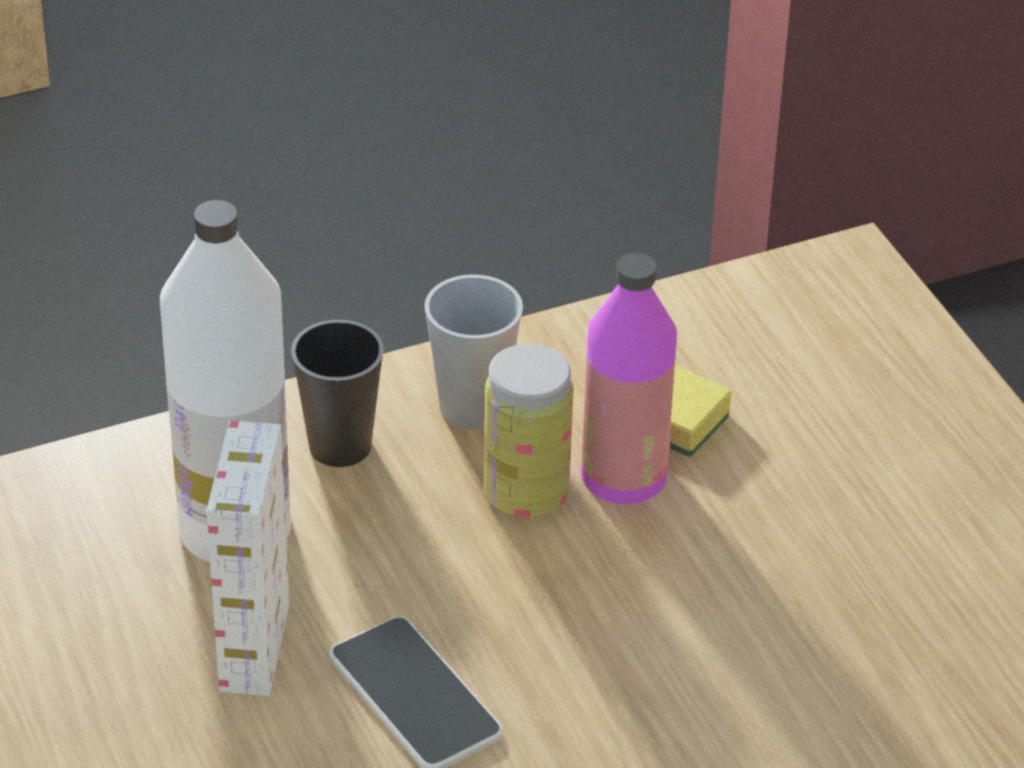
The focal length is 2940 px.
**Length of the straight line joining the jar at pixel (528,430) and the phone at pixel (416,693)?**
Approximately 0.22 meters.

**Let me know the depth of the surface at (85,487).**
Around 2.32 meters.

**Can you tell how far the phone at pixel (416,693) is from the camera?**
The camera is 2.16 meters from the phone at pixel (416,693).

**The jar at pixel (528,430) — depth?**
Depth: 2.24 meters.

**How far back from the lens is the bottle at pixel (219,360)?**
Somewhere near 2.12 meters.

